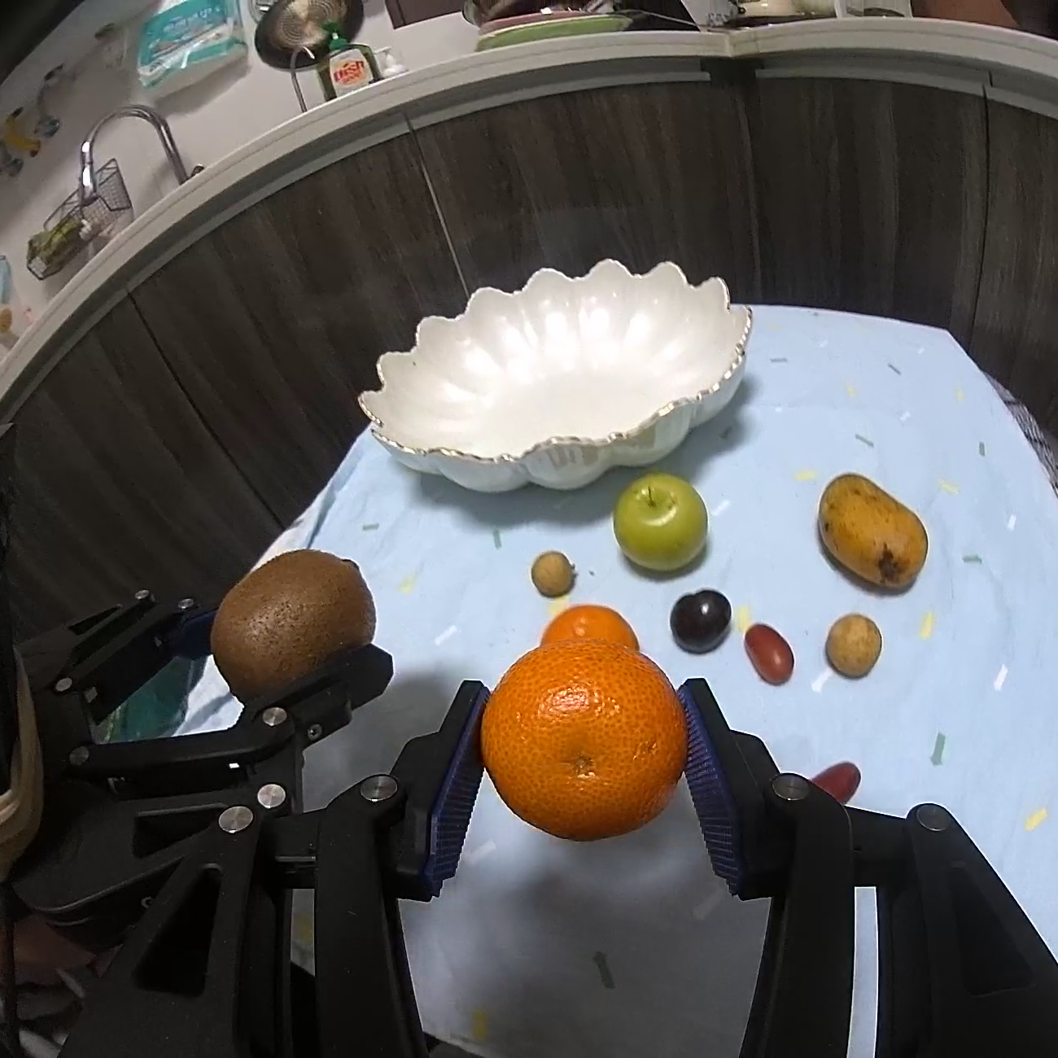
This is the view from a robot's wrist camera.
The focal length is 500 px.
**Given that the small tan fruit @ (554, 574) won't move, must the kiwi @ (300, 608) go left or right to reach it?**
Right

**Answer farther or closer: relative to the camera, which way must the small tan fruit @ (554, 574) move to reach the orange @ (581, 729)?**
Closer

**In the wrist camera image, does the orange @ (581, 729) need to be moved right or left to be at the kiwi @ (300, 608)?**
Left

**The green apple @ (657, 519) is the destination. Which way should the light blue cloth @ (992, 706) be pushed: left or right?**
Left

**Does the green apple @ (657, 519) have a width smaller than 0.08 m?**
Yep

